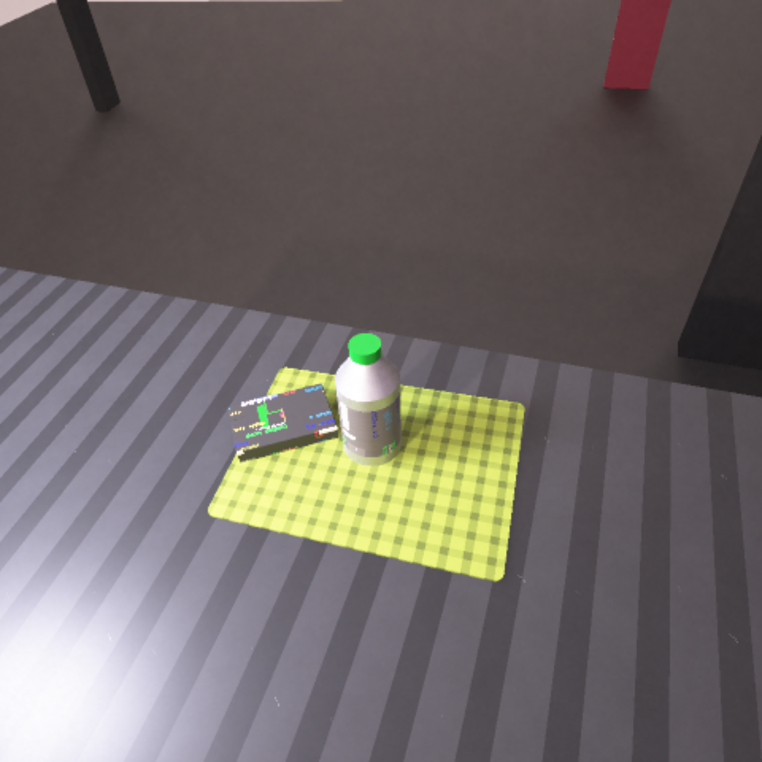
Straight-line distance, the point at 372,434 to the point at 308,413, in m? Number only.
0.099
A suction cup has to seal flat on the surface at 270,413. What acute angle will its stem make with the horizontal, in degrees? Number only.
90
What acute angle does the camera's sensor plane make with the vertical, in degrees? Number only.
45
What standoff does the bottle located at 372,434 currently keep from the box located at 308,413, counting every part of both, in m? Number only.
0.006
